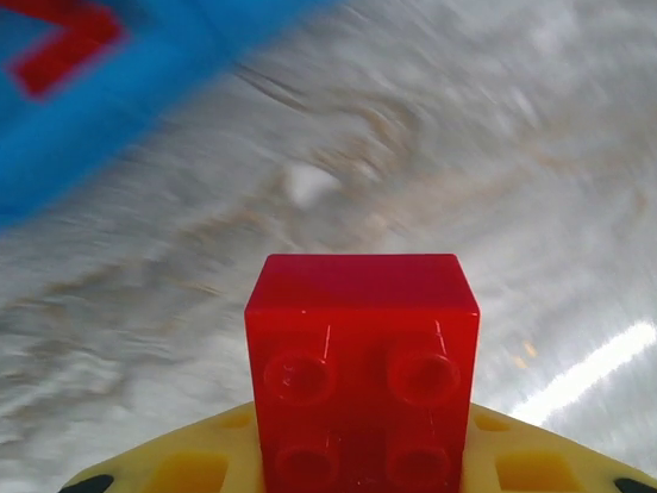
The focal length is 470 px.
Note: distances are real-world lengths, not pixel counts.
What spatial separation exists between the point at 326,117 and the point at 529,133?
9.3 centimetres

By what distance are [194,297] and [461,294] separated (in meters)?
0.175

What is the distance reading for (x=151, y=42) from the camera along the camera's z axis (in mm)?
161

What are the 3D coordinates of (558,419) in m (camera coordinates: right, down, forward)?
(0.105, 0.079, 0.205)

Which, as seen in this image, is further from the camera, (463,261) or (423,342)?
(463,261)

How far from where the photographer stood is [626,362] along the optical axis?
0.667 feet

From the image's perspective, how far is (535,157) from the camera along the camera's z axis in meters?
0.207

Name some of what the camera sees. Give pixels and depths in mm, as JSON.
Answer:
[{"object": "red four-stud brick", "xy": [362, 385], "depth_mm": 65}]

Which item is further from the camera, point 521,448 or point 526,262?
point 526,262

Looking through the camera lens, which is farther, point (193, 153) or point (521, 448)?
point (193, 153)

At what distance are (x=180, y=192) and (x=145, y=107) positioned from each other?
0.155 ft

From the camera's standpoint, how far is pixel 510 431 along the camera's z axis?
0.241 feet

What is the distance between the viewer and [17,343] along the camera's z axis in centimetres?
22.6

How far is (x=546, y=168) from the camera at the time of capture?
8.15 inches

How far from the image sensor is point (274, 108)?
0.712 feet

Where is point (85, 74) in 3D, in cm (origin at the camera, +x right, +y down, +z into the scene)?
(-8.3, -5.9, 16.4)

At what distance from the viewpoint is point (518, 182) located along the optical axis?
20.8cm

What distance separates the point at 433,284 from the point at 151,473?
0.047m
